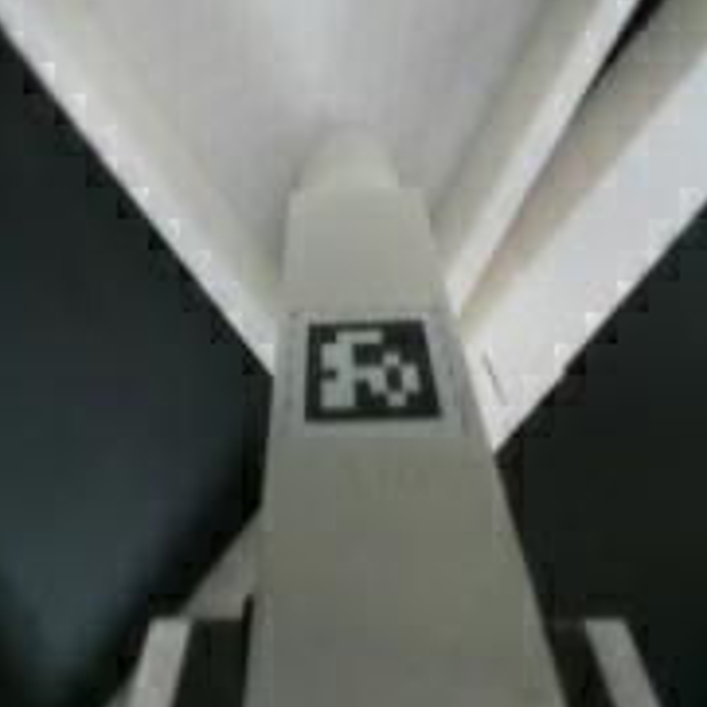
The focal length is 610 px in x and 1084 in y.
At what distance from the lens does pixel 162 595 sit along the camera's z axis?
0.213 meters

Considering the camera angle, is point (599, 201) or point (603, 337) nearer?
point (599, 201)

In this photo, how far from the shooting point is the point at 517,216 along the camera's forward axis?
0.176 meters

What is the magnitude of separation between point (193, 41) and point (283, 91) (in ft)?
0.084

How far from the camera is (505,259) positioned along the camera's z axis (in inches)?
6.71

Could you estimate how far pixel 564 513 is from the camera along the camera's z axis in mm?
215

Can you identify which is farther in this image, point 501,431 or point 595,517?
point 595,517

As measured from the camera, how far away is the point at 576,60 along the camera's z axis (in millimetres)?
147

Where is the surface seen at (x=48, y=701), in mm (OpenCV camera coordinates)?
(-108, 70, 220)

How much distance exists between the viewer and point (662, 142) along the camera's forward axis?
0.157 meters

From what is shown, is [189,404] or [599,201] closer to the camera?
[599,201]

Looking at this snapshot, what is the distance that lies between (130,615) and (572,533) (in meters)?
0.154

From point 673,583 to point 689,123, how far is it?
4.27 inches

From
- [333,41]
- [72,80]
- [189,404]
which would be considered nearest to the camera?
[72,80]

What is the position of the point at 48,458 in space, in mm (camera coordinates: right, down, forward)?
(-98, 19, 198)

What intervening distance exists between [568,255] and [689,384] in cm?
7.2

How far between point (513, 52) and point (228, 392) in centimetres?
10.4

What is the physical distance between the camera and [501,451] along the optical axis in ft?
0.682

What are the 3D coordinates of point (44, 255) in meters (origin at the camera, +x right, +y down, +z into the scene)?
(-0.092, -0.016, 0.182)

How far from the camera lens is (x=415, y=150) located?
0.181m

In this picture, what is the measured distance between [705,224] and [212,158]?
150 millimetres

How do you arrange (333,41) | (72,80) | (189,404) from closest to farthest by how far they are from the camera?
(72,80) < (333,41) < (189,404)

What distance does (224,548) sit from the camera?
0.688ft
